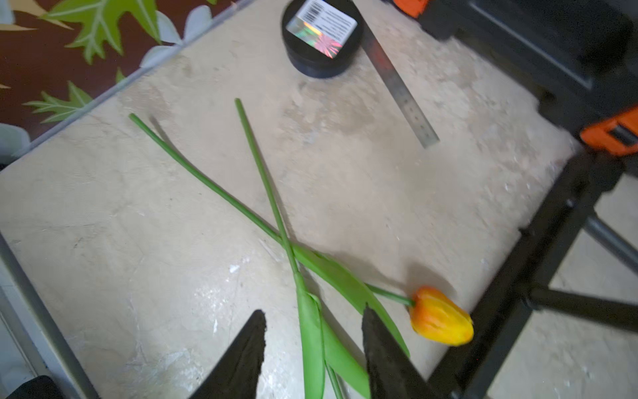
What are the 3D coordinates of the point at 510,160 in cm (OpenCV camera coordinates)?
(19.4, -3.3, 22.3)

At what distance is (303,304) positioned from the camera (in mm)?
174

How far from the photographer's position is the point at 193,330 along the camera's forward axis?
18.0 cm

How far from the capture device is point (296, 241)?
198 mm

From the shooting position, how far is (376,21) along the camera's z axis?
0.248 m

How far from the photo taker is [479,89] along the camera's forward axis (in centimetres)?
23.7

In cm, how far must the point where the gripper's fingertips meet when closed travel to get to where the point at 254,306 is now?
11.0

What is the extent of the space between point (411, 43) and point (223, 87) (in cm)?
20.5

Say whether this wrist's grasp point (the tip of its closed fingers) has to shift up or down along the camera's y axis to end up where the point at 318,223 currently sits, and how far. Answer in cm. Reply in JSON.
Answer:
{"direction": "up", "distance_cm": 2.7}

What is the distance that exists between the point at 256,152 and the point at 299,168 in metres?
0.042

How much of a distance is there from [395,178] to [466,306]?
12.0 centimetres

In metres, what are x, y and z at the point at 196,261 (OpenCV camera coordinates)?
(-0.102, 0.052, 0.191)

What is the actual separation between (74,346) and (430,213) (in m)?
0.312

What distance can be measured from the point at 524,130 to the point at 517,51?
74 millimetres

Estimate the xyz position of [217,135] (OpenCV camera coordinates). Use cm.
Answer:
(-9.5, -5.4, 21.3)

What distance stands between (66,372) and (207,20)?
35.6 cm

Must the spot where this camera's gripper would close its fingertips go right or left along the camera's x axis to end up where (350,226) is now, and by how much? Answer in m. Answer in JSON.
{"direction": "right", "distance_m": 0.030}

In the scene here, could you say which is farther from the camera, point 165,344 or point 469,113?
point 469,113

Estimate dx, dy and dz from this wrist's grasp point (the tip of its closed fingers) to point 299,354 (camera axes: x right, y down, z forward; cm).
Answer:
(-1.4, 6.9, 8.5)

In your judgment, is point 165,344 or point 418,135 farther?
point 418,135

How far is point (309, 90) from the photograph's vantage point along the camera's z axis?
22.8 centimetres

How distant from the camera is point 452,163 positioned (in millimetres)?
220

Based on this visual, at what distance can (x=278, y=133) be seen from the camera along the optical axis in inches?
8.54

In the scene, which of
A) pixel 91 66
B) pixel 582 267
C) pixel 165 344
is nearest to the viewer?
pixel 165 344

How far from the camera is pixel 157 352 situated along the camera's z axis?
176mm

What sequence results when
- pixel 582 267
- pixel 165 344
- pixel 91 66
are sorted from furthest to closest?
pixel 91 66
pixel 582 267
pixel 165 344

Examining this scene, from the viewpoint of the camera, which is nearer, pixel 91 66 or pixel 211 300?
pixel 211 300
